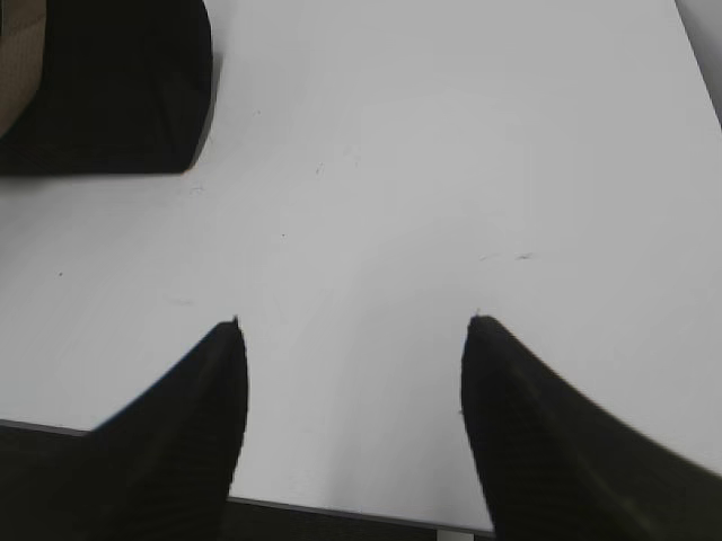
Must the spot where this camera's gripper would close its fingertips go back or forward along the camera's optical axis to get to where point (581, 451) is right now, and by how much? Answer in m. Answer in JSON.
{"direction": "back", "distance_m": 0.049}

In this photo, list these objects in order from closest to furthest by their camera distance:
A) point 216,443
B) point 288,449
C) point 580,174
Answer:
1. point 216,443
2. point 288,449
3. point 580,174

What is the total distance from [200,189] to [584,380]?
292 millimetres

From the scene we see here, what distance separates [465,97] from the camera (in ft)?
1.531

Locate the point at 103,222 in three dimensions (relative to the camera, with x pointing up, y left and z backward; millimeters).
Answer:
(19, 182, -389)

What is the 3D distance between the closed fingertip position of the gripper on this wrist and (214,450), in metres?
0.036

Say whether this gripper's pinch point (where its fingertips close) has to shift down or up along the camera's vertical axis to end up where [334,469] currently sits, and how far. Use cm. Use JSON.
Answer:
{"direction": "down", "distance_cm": 9.9}

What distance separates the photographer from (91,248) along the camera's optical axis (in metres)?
0.378

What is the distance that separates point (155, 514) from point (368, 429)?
27.2 cm

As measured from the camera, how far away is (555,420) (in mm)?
79

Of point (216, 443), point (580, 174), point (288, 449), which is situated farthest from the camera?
point (580, 174)

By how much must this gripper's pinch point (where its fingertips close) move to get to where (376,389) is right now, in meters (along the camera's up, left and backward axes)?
(-0.060, -0.009, -0.218)

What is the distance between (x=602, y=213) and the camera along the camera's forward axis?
0.412 m

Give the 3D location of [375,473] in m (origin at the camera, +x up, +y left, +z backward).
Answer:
(-0.127, -0.007, -0.316)

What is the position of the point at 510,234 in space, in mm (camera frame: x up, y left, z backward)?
(11, -106, -399)

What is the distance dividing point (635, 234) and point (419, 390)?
0.655ft

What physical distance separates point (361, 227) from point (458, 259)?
0.073 meters

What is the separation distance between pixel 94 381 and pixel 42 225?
0.123 metres

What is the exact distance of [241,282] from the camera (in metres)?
0.371

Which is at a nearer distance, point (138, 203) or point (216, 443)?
point (216, 443)

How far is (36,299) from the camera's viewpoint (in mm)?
357

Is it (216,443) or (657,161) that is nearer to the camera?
(216,443)

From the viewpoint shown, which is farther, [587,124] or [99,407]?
[587,124]

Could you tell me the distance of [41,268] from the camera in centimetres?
36.8

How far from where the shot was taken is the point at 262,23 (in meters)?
0.500

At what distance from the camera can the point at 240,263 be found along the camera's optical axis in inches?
14.88

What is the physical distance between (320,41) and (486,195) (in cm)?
21.0
